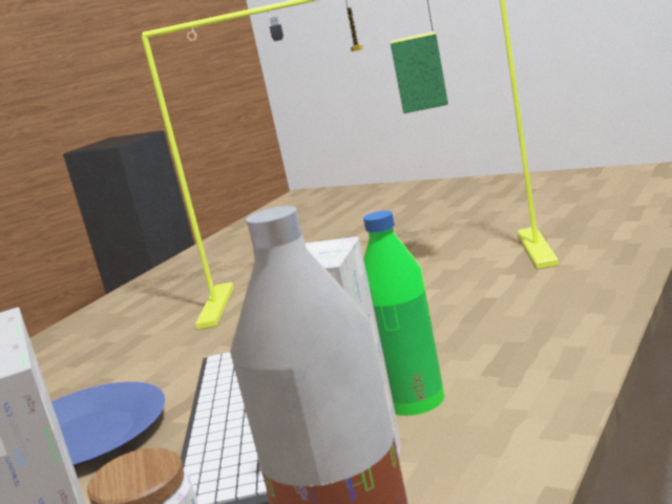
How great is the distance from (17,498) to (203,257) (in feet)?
2.330

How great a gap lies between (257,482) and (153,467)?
0.496 ft

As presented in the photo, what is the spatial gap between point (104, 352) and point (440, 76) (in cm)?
62.4

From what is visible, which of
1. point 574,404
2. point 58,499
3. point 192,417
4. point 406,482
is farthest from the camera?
point 192,417

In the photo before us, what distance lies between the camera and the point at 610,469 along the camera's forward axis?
1858mm

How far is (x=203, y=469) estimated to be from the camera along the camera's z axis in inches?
31.71

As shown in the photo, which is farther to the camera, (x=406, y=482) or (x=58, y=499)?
(x=406, y=482)

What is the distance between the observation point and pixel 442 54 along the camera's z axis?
5.577 ft

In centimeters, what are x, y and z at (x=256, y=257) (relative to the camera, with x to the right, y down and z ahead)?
(-4.6, 0.3, 48.4)

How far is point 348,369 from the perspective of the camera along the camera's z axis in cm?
47.7

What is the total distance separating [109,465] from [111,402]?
37.2 centimetres

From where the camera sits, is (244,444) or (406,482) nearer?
(406,482)

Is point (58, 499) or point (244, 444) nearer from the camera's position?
point (58, 499)

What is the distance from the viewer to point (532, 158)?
1.686 metres

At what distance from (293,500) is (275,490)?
0.014 meters

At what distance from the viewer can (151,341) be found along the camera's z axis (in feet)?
3.990

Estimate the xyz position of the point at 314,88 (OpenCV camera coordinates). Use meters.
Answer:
(-0.049, -0.369, 1.876)

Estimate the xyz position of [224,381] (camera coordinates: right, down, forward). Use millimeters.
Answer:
(-133, 155, 990)

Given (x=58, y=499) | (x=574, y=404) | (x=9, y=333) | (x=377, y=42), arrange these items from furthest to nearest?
1. (x=377, y=42)
2. (x=574, y=404)
3. (x=9, y=333)
4. (x=58, y=499)

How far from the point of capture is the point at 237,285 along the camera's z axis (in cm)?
138.7

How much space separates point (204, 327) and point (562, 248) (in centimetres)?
54.4

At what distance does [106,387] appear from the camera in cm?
104.1

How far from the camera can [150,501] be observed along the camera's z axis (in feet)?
2.013
